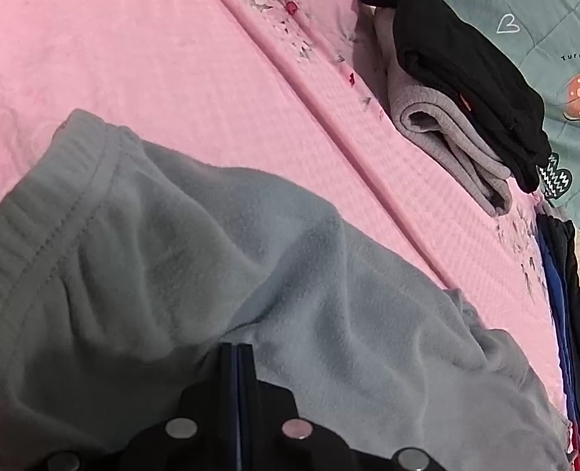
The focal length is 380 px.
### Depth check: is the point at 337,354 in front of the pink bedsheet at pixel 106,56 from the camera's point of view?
yes

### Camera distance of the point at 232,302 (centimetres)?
11.1 centimetres

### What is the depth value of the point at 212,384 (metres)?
0.088 metres

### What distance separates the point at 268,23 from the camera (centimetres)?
28.5 centimetres

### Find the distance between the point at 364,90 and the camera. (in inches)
12.6 inches

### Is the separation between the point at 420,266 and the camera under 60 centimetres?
yes

